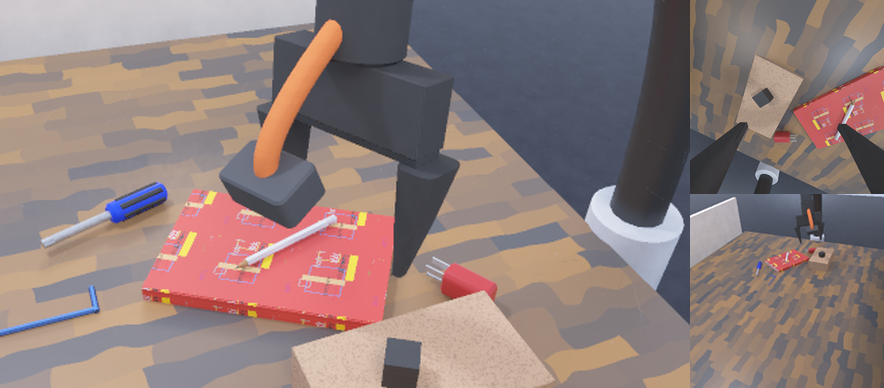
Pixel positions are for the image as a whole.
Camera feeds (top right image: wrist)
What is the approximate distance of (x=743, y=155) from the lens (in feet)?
4.541

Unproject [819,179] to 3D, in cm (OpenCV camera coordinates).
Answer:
(12.1, 31.1, 31.4)

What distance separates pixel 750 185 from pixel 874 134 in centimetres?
243.2

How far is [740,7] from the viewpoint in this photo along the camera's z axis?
16.5cm

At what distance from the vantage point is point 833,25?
156 millimetres

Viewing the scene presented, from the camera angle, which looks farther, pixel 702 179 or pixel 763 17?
pixel 763 17

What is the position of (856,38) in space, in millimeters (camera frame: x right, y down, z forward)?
(131, -110, 159)

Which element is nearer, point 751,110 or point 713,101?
point 751,110

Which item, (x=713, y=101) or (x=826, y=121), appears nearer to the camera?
(x=826, y=121)

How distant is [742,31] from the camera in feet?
0.585

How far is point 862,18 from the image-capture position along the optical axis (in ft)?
0.485

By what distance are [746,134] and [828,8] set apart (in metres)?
0.374

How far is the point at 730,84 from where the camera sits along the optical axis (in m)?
0.226

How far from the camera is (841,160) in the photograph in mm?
266

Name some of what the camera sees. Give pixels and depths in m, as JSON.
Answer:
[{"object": "cube", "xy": [763, 97], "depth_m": 0.147}, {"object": "pencil", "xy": [846, 118], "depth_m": 0.193}, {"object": "box", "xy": [778, 88], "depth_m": 0.164}, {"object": "book", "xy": [837, 105], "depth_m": 0.193}, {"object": "charger", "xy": [783, 137], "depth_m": 0.231}]

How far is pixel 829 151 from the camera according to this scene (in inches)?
10.27

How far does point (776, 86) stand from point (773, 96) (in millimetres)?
22

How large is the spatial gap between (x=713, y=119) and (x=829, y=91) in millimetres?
362
